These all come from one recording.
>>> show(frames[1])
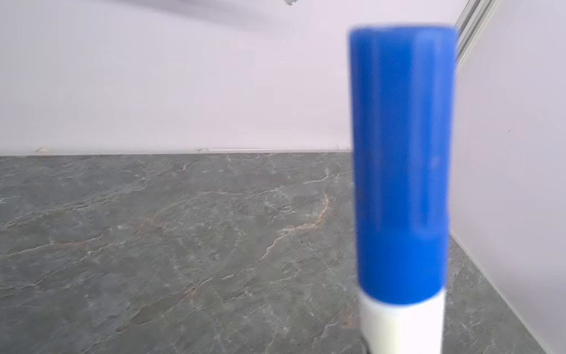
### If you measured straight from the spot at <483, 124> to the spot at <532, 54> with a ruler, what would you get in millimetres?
Best guess: 141 millimetres.

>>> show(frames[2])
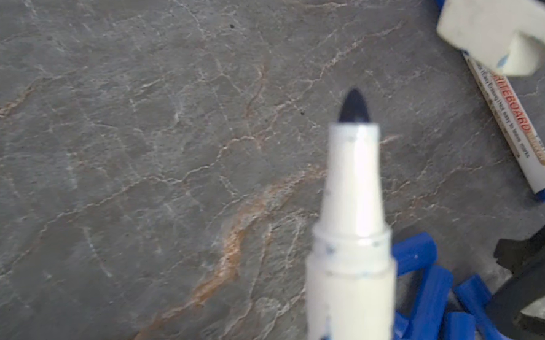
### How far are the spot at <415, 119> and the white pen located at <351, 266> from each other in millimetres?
Estimated: 174 millimetres.

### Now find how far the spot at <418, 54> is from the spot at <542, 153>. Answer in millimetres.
Looks like 82 millimetres.

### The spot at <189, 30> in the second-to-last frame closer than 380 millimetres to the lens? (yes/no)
no

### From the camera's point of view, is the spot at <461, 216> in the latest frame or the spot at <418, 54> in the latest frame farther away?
The farther one is the spot at <418, 54> in the latest frame.

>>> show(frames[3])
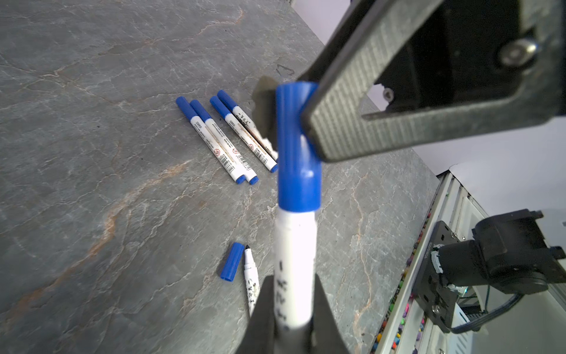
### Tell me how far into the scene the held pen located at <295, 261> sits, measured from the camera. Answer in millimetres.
Depth: 59 millimetres.

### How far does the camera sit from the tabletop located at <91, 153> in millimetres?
About 203 millimetres.

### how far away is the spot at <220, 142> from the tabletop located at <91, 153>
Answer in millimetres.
Best guess: 128 millimetres.

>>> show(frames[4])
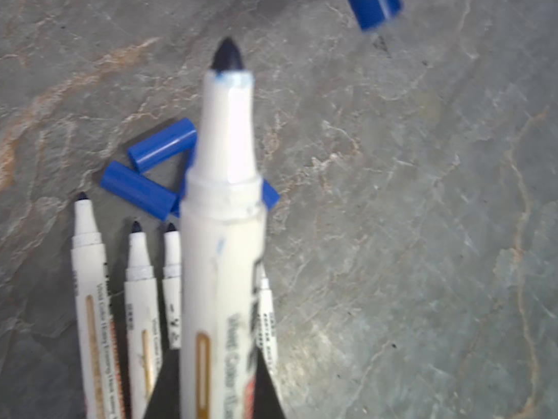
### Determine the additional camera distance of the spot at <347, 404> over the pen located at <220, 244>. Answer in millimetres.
Something like 138 millimetres.

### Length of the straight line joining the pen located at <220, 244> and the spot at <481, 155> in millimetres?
I'd say 268 millimetres.

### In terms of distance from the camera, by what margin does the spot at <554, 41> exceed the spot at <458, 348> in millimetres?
Around 124 millimetres, I think.

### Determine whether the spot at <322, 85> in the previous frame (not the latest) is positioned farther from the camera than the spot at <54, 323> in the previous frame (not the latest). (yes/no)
no

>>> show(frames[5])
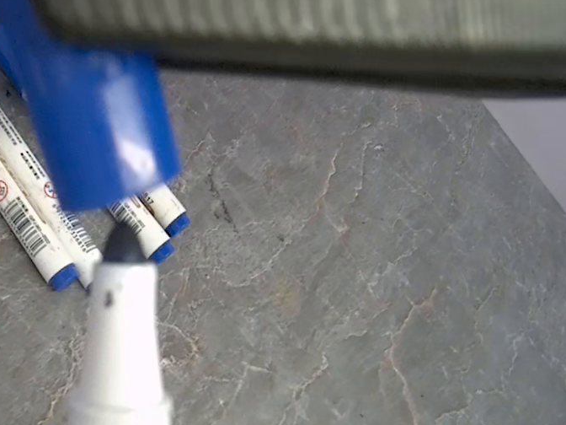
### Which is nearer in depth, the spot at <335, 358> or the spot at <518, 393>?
The spot at <335, 358> sits closer.

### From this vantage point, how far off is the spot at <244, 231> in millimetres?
Close to 321 millimetres.

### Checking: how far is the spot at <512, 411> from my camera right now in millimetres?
Approximately 394 millimetres.

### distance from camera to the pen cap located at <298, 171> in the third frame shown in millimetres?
Somewhere near 54 millimetres.

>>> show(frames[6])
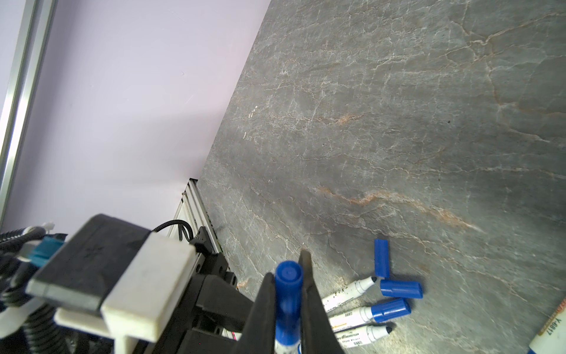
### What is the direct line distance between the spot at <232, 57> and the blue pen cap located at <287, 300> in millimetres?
Somewhere around 628 millimetres.

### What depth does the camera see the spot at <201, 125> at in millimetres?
Roughly 618 millimetres from the viewpoint.

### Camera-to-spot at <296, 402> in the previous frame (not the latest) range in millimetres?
284 millimetres, roughly.

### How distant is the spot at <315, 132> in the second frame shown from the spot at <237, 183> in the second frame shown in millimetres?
Best guess: 45 millimetres.

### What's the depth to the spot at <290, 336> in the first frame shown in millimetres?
Somewhere near 416 millimetres.

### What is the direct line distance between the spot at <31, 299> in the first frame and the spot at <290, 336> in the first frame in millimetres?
That's roughly 225 millimetres.

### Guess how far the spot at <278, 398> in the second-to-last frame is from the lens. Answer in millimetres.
Close to 278 millimetres.

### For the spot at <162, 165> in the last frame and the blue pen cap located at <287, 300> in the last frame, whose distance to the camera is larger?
I think the spot at <162, 165> in the last frame.

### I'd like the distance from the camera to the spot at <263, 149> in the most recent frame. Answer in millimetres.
Looks like 415 millimetres.

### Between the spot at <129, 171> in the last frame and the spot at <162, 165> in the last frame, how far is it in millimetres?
The distance is about 85 millimetres.

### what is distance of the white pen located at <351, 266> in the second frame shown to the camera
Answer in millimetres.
It's about 54 millimetres away.

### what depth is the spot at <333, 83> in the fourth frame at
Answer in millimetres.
226 millimetres from the camera.

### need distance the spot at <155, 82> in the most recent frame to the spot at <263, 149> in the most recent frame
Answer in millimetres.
About 357 millimetres, straight-line.

